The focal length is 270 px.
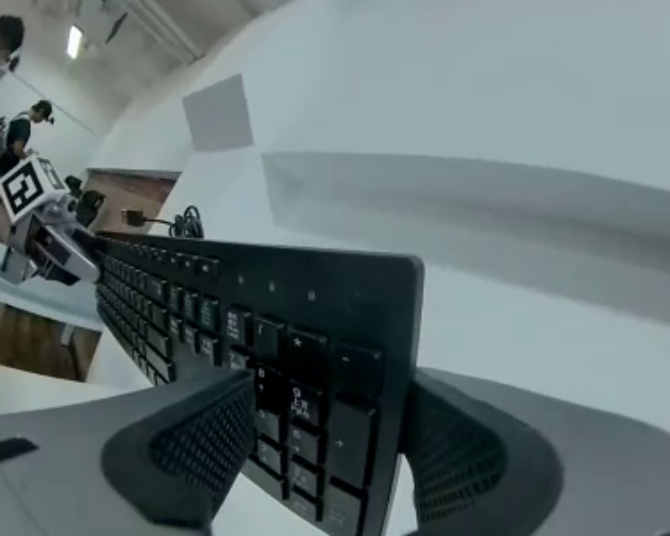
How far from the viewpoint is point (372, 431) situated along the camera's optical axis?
79 millimetres

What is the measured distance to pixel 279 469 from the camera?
0.101 metres

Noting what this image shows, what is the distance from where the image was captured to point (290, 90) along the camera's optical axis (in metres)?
0.717

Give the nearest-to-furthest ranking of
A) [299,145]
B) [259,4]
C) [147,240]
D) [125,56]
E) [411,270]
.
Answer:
1. [411,270]
2. [147,240]
3. [299,145]
4. [259,4]
5. [125,56]

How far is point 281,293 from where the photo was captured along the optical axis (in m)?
0.094

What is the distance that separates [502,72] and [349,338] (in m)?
0.628

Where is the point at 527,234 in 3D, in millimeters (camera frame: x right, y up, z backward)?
(383, 57, -469)

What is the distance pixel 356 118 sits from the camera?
0.557 meters

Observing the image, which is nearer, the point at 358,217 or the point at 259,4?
the point at 358,217

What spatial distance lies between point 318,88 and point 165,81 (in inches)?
123.89

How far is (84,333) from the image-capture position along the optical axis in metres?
1.375

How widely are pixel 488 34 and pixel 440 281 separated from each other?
1.989 feet

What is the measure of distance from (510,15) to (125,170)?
8.111 ft

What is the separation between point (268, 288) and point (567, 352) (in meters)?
0.527

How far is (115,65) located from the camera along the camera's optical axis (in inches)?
111.89

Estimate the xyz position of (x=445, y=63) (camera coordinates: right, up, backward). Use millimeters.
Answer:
(259, 460, -489)

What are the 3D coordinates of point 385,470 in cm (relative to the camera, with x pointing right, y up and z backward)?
(1.7, -6.9, -8.2)

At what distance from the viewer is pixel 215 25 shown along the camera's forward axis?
1984 millimetres

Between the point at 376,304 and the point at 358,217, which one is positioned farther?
the point at 358,217

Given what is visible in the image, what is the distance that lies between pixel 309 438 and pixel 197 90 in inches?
39.33

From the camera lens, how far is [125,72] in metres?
2.985

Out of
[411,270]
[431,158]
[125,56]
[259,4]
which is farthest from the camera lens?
[125,56]

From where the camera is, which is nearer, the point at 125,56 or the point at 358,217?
the point at 358,217
